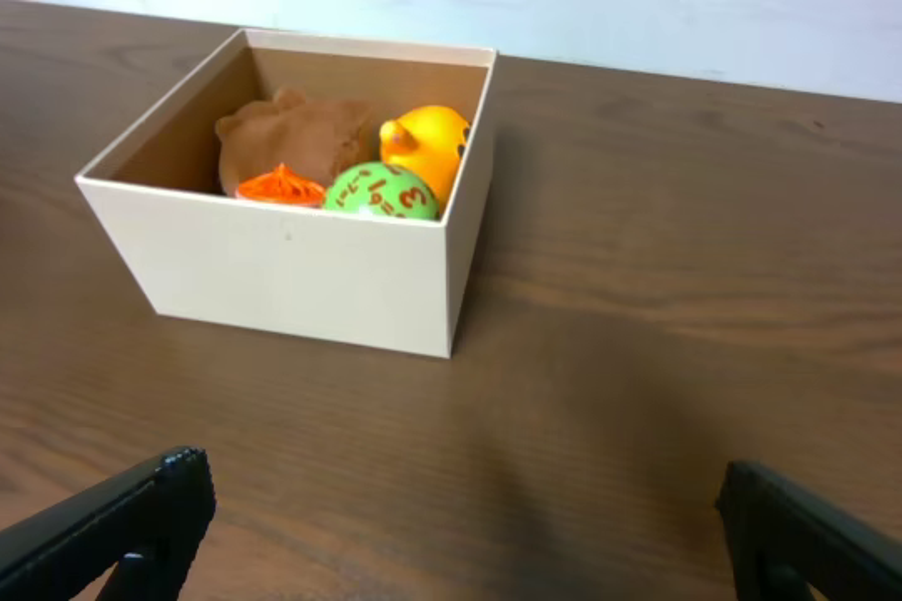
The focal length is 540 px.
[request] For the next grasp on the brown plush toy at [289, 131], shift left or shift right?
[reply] left
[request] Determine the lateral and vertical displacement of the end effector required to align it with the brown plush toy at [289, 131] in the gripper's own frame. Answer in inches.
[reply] 4 in to the left and 1 in up
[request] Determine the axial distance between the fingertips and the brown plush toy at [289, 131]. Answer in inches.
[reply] 11 in
